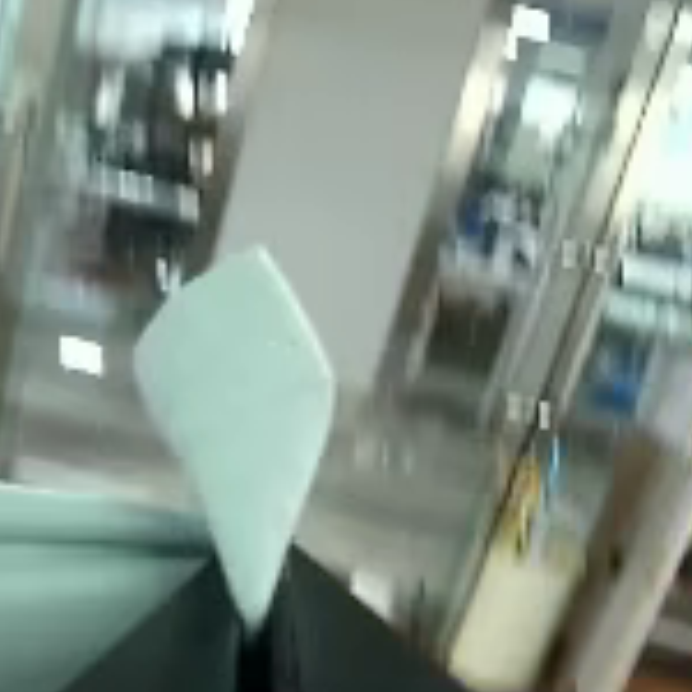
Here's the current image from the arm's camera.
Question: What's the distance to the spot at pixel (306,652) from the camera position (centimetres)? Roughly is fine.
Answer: Looks like 15 cm.

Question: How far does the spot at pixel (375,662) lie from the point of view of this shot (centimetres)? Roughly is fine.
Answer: 14 cm.

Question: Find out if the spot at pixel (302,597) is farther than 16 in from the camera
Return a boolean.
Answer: False

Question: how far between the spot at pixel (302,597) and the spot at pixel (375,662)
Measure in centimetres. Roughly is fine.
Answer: I'd say 3 cm.

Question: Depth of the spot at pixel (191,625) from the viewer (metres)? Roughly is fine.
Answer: 0.15 m.

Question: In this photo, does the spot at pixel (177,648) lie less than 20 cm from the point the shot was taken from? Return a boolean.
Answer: True

